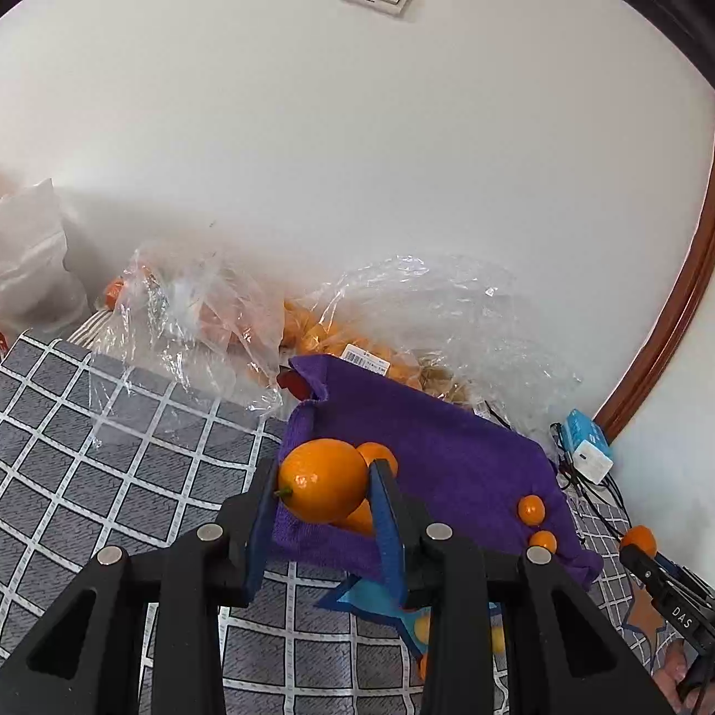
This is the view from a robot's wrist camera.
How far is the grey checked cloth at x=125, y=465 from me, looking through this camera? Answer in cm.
Approximately 20.8 centimetres.
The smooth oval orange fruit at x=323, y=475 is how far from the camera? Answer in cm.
10.4 centimetres.
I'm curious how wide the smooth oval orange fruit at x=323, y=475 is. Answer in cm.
Probably around 3.0 centimetres.
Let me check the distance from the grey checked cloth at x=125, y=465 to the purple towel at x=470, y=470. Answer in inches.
Looks like 13.4 inches.
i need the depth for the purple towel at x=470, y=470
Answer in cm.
Maybe 34.7 centimetres.
